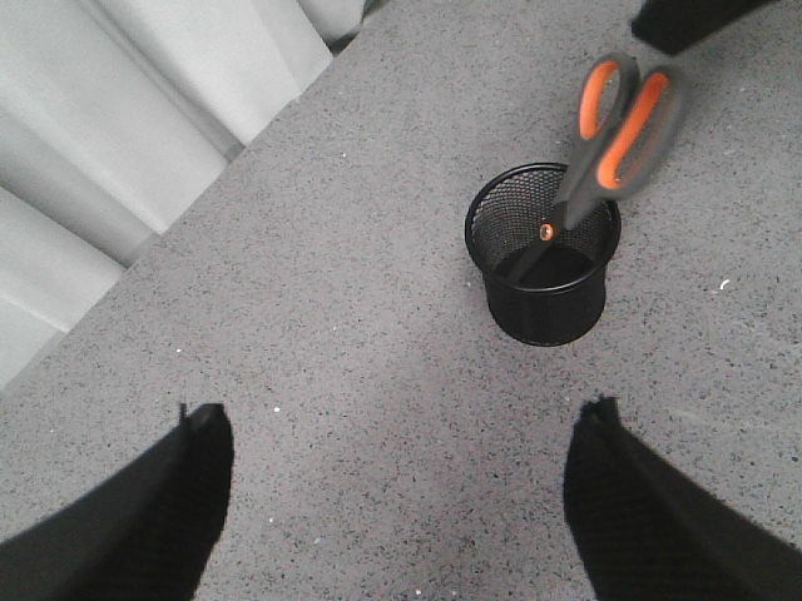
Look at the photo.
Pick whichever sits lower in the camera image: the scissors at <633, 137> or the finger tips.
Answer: the finger tips
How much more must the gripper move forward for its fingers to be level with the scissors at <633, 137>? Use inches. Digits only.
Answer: 9.1
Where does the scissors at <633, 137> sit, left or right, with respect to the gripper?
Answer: right
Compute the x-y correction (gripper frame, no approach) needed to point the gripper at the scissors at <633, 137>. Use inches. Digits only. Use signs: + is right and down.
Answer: (4.9, -1.0)
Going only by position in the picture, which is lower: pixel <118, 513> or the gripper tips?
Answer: pixel <118, 513>
